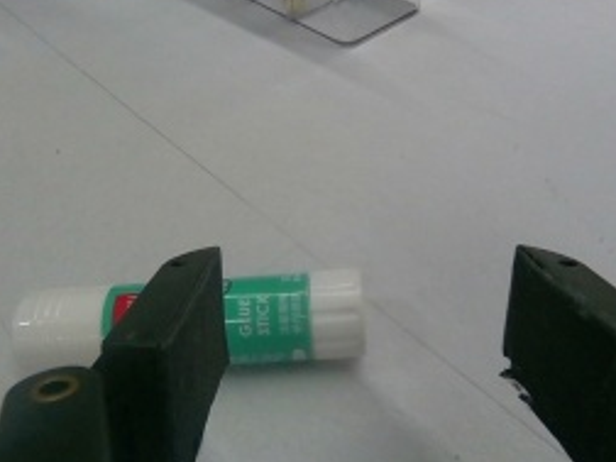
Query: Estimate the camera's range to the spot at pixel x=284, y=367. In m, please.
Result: 0.155 meters
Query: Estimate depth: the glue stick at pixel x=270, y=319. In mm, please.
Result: 141 millimeters
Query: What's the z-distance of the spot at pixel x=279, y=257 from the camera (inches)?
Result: 7.3 inches
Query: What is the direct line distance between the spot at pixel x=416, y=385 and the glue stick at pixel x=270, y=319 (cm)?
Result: 4.6 centimeters
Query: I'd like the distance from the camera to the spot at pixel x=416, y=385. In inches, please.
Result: 5.9 inches
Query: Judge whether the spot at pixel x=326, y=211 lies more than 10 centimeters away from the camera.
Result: yes
